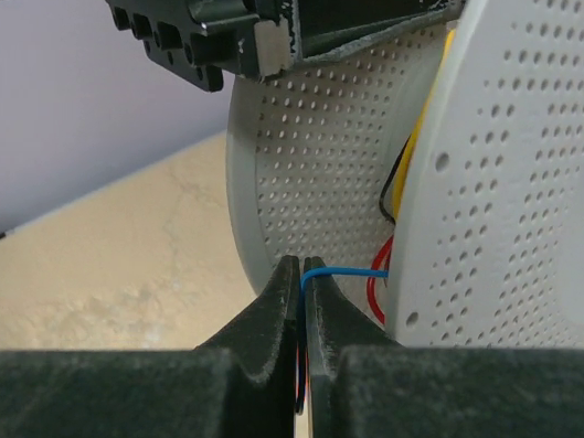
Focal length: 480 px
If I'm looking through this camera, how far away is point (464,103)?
About 7.8cm.
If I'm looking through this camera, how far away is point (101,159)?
About 64.4cm.
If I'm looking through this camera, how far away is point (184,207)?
About 58.8cm.
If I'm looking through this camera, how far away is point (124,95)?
About 61.6cm.
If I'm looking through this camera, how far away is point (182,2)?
About 8.0cm.
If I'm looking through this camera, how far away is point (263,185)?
About 14.0cm.
